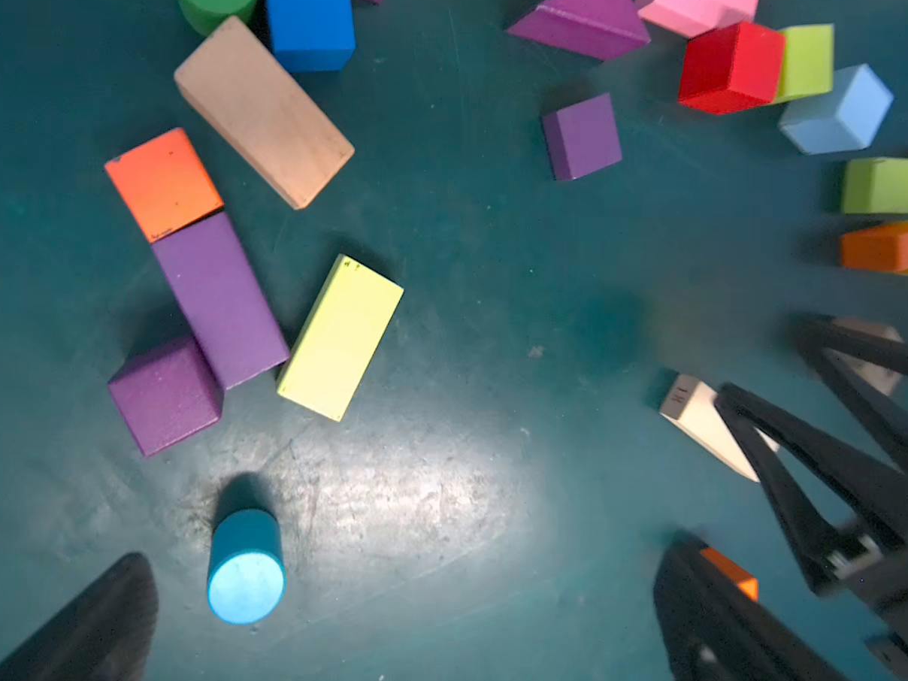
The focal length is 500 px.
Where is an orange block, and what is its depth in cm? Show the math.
Position in the image: (164, 183)
Edges: (126, 204), (202, 165)
Size in pixels = sqrt((202 - 126)^2 + (204 - 165)^2) = 85 px
Real size: about 3.0 cm
Distance = focal length * real size / size in pixels = 500 * 3.0 / 85 = 17.6 cm
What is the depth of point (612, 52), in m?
0.233
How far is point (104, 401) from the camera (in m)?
0.201
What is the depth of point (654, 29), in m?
0.251
